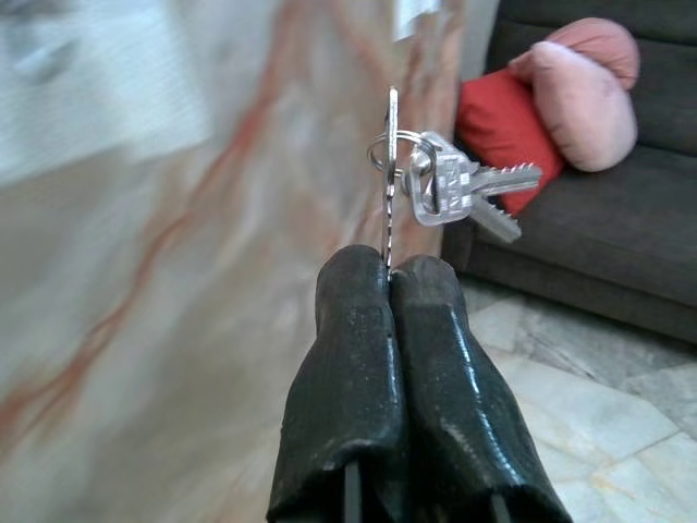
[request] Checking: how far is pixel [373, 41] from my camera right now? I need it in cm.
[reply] ~28.5 centimetres
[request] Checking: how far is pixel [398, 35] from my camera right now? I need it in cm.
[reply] ~32.0 centimetres
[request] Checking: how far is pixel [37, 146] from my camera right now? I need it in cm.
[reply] ~11.7 centimetres
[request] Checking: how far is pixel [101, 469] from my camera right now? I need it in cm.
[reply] ~16.3 centimetres
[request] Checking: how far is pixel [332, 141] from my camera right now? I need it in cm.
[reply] ~26.8 centimetres
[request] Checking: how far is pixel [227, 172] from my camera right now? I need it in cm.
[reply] ~18.8 centimetres
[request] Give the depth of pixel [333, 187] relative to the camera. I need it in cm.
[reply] ~28.3 centimetres
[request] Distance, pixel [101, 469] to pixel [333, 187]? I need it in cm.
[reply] ~19.1 centimetres
